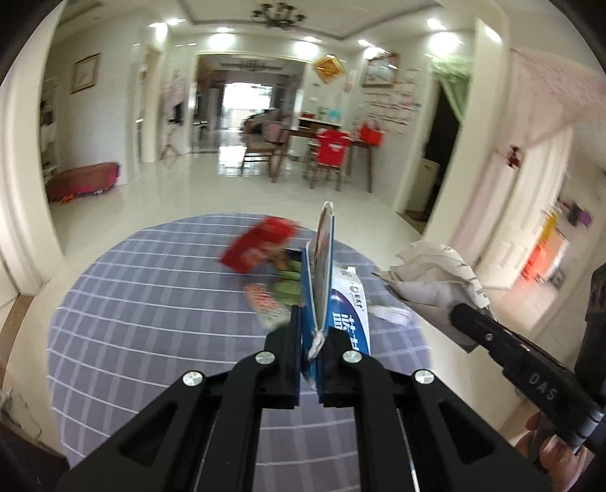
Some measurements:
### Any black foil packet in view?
no

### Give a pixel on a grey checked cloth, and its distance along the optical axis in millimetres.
(152, 303), 271 millimeters

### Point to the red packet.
(261, 242)

